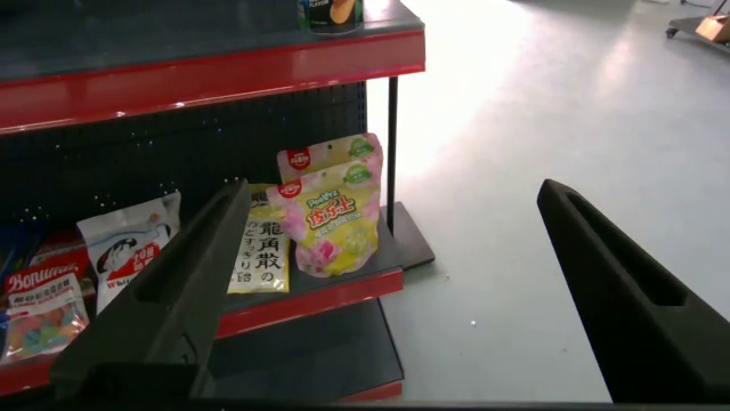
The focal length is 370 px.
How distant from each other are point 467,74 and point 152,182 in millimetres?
2041

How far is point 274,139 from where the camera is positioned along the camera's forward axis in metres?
0.777

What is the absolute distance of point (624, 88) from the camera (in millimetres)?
2280

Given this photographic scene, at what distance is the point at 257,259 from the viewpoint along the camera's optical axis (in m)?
0.668

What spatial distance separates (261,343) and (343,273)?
0.478 meters

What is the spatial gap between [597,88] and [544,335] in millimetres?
1721

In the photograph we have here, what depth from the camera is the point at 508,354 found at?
1.222 metres

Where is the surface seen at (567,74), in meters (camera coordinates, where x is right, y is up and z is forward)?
(1.270, 0.841, 2.357)

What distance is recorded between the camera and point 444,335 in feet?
4.109

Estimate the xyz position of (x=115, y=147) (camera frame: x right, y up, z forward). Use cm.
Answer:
(-46.5, 11.2, 69.4)

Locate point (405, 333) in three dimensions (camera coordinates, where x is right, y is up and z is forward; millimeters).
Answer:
(132, -417, 1248)

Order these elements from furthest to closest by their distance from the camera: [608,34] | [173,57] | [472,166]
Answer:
[608,34]
[472,166]
[173,57]

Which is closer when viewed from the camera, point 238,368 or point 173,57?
point 173,57

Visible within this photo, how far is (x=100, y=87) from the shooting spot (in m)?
0.316

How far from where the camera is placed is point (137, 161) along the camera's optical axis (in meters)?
0.723

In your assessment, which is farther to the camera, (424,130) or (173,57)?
(424,130)

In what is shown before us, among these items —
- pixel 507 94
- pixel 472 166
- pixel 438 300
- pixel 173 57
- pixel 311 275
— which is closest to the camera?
pixel 173 57

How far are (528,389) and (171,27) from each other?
1.282 metres

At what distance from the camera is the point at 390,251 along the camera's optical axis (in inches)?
28.11

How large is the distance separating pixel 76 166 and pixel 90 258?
18.4cm

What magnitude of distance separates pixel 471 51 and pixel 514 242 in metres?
1.577

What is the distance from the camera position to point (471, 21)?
2.837 metres

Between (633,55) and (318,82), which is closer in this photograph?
(318,82)
